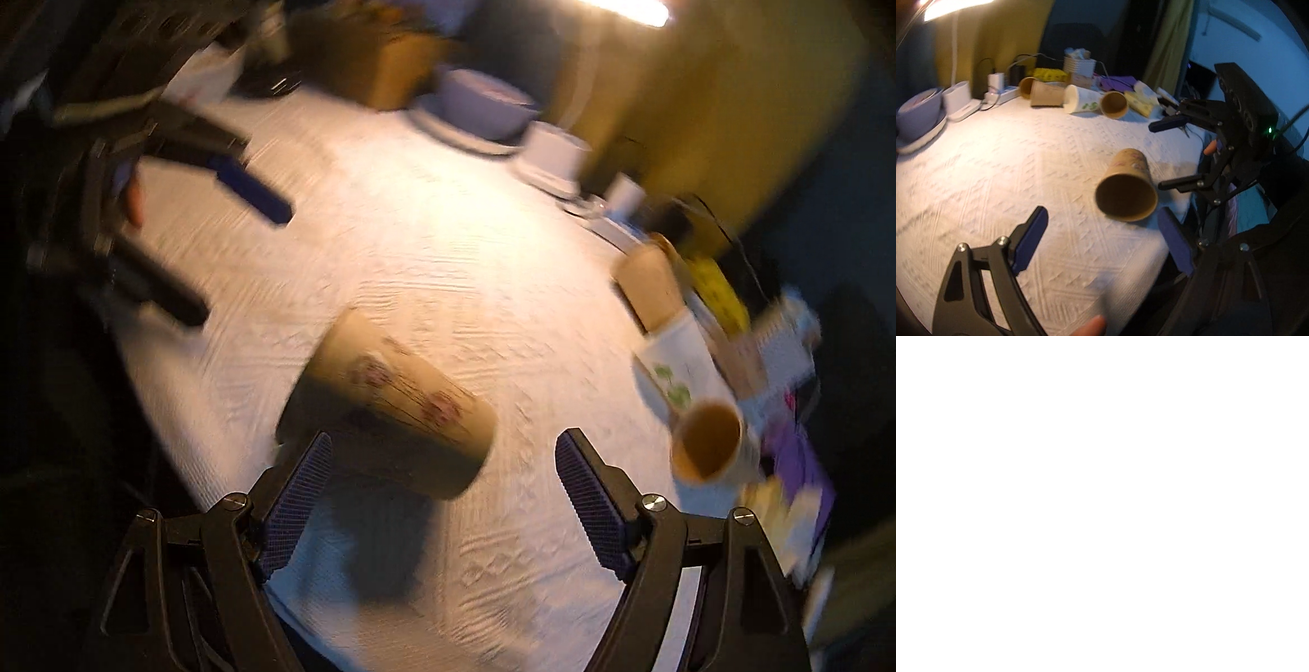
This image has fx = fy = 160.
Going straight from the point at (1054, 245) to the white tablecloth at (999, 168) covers 14.2 cm.
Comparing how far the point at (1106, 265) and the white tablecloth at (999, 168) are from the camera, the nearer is the point at (1106, 265).
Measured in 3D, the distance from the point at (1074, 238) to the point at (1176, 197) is 18.4 cm.
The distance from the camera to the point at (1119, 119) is 41.2 cm.
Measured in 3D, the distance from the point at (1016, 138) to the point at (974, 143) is 9.0 cm.
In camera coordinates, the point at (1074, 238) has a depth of 16.2 cm.
